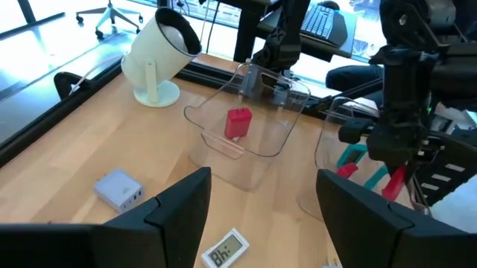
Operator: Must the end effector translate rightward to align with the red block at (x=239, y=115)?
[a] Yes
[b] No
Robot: [b]
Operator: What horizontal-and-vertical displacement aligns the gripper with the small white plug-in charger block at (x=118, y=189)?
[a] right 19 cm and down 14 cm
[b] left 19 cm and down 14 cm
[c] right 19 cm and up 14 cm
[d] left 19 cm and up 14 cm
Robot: [b]
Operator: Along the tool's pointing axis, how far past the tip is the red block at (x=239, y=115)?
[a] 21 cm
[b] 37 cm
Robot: [b]
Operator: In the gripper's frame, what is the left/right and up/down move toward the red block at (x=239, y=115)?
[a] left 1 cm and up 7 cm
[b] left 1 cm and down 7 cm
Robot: [b]
